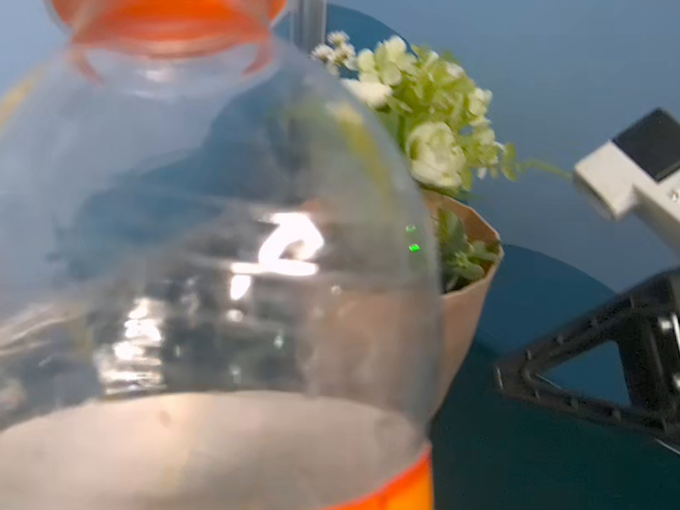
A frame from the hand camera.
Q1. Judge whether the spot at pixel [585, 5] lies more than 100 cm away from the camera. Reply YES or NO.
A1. NO.

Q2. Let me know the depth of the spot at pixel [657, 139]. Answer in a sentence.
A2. The spot at pixel [657, 139] has a depth from the camera of 30.8 cm.

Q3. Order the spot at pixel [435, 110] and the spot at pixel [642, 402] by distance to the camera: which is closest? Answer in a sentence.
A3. Between the spot at pixel [642, 402] and the spot at pixel [435, 110], the nearer to the camera turns out to be the spot at pixel [642, 402].

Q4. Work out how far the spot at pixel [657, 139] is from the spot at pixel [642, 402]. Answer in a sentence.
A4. The straight-line distance between the spot at pixel [657, 139] and the spot at pixel [642, 402] is 11.4 cm.

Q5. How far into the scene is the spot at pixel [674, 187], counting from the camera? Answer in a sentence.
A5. Relative to the camera, the spot at pixel [674, 187] sits at a depth of 30.3 cm.

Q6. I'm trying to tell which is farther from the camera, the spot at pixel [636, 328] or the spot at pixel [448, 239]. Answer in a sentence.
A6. Of the spot at pixel [636, 328] and the spot at pixel [448, 239], the camera is farther from the spot at pixel [448, 239].

